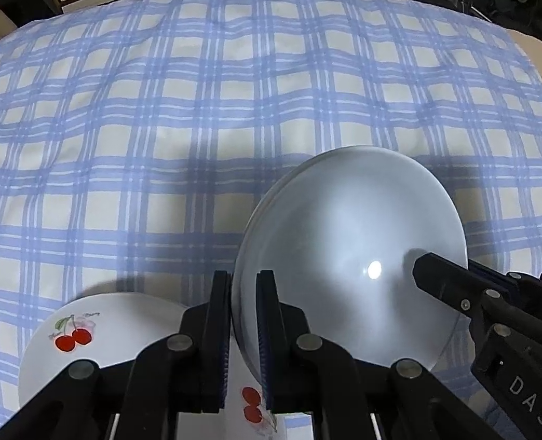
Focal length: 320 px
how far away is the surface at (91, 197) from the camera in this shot Roughly 8.7in.
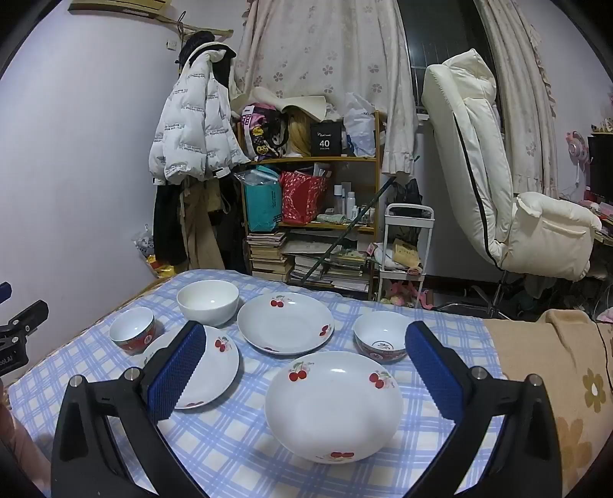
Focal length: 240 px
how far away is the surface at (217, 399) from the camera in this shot Roughly 11.5in.
